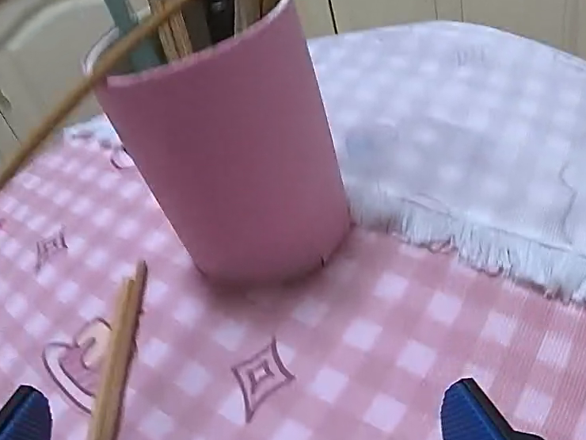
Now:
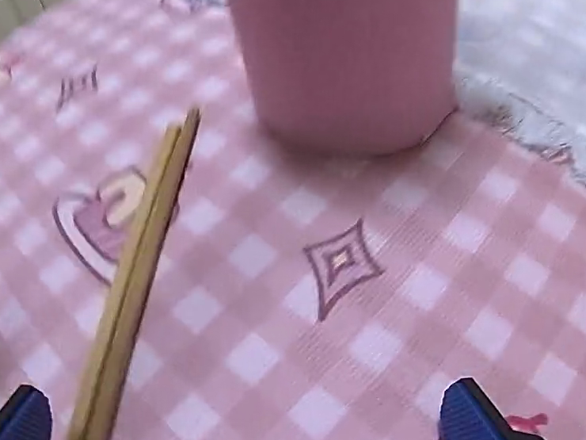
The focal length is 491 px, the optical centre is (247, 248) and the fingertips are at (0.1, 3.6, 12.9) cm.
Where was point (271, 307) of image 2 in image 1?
[210, 417]
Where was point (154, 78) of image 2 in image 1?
[111, 234]
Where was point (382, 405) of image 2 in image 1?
out of view
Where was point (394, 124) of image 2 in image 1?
[295, 254]
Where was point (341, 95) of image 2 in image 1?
[244, 242]
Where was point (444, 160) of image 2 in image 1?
[343, 273]
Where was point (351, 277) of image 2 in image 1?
[269, 386]
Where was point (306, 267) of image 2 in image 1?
[234, 382]
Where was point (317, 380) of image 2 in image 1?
out of view
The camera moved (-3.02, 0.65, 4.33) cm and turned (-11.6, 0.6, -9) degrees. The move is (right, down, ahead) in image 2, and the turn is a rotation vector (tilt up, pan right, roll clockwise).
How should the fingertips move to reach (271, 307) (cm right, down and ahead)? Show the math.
Match in image 1: (210, 417)
Lens distortion: small
With the camera's turn undone = (210, 417) rotated by (11.6, -0.6, 9) degrees = (189, 304)
Shift in x = 189 - 271 = -82 px
Pixels from centre = 189 - 247 = -58 px
Depth = (focal length × move right - pixels from centre × move ahead) / shift = (491 × (-3.02) - (-58) × 4.33) / (-82) = (-1482.82 - (-251.14)) / (-82) = -1231.68 / (-82) = 15.0 cm
Right of the camera = (x - centre x) × depth / focal length = (271 - 247) × 15.0 / 491 = 0.7 cm
Down from the camera = (y - centre y) × depth / focal length = (307 - 248) × 15.0 / 491 = 1.8 cm
From the fingertips = (right, down, depth) - fingertips = (0.7, 1.8, 15.0) - (0.1, 3.6, 12.9) = (0.6, -1.8, 2.1) cm
Between the fingers? no
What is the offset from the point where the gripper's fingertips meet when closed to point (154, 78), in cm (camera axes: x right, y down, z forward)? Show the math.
Match in image 1: (111, 234)
Lens distortion: small
With the camera's turn undone = (111, 234) rotated by (11.6, -0.6, 9) degrees = (113, 110)
Shift in x = 113 - 154 = -41 px
Pixels from centre = 113 - 247 = -134 px
Depth = (focal length × move right - pixels from centre × move ahead) / shift = (491 × (-3.02) - (-134) × 4.33) / (-41) = (-1482.82 - (-580.22)) / (-41) = -902.6 / (-41) = 22.0 cm
Right of the camera ≈ -4.4 cm
Down from the camera ≈ -8.1 cm
From the fingertips = (right, down, depth) - fingertips = (-4.4, -8.1, 22.0) - (0.1, 3.6, 12.9) = (-4.5, -11.7, 9.1) cm
Between the fingers? no
